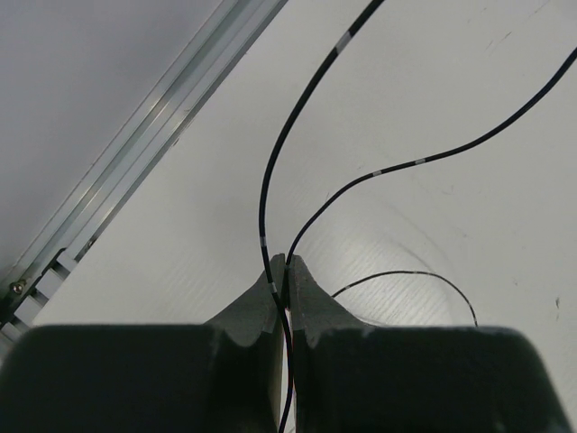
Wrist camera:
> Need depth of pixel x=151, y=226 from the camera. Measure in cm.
26.9 centimetres
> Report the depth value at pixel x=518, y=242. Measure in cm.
25.5 centimetres
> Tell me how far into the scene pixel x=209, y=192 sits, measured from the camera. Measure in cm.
26.4 centimetres
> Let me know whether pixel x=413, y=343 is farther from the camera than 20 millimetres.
yes
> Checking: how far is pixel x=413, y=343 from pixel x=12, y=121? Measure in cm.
25.9 centimetres
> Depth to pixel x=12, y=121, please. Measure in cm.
20.8 centimetres
